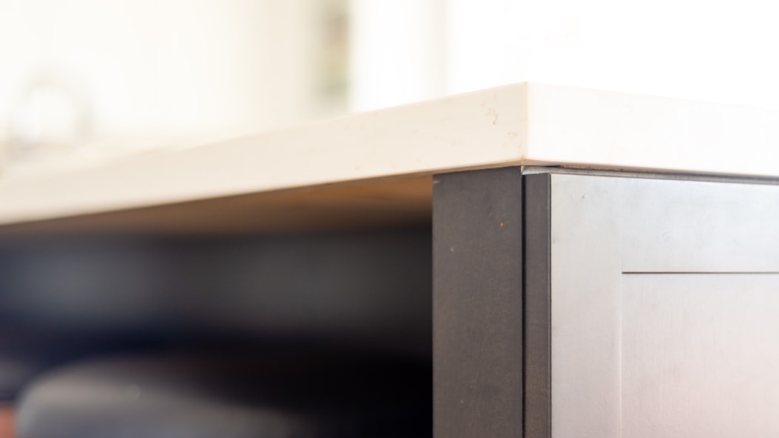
1. Estimate the camera's range to the round leather cushion at pixel (229, 414). No need to be exact. Reply in plain English.
About 116 cm from the camera.
